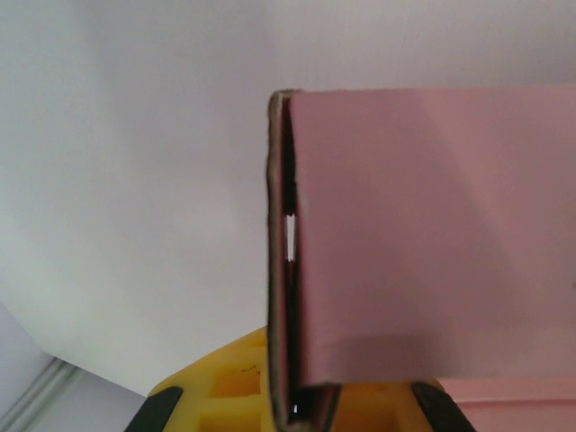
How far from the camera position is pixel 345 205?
0.06 m

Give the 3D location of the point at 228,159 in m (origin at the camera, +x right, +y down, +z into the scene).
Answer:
(-0.029, -0.028, 0.178)

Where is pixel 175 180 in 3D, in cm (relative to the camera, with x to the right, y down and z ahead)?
(-6.3, -2.0, 20.2)

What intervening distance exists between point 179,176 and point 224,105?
58 millimetres

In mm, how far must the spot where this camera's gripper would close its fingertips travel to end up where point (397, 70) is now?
99

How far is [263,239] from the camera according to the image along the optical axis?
0.677 feet

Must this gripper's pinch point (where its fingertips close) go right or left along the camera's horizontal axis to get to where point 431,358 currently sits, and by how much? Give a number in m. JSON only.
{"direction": "right", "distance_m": 0.019}

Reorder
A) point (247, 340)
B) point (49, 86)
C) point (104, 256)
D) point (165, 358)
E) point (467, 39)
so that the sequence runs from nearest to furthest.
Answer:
1. point (247, 340)
2. point (467, 39)
3. point (49, 86)
4. point (104, 256)
5. point (165, 358)

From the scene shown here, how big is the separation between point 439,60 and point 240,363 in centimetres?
11.2

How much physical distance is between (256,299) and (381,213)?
0.655ft

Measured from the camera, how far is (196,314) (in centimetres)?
29.6

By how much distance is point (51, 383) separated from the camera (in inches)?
22.79

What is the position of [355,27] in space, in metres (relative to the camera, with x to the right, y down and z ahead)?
(0.024, -0.065, 0.120)

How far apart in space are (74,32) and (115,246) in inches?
6.23

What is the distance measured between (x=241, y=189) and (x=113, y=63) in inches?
3.37

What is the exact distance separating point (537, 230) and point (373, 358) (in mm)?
37

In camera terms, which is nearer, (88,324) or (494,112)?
(494,112)

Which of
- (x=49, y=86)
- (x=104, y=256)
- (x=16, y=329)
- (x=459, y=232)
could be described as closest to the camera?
(x=459, y=232)

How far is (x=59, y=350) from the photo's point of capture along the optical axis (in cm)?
54.5

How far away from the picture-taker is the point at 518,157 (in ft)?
0.22

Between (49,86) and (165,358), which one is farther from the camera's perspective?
(165,358)

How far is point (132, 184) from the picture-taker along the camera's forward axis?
0.22 meters

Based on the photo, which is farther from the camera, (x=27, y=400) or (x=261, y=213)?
(x=27, y=400)

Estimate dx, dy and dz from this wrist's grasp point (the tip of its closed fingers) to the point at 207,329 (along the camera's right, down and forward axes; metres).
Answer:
(-0.070, 0.064, 0.212)

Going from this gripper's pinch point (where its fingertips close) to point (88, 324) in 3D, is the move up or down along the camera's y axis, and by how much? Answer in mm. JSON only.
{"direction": "down", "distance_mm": 94}

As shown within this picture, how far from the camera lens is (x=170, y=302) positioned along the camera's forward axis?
0.30 meters

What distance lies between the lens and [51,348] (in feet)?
1.83
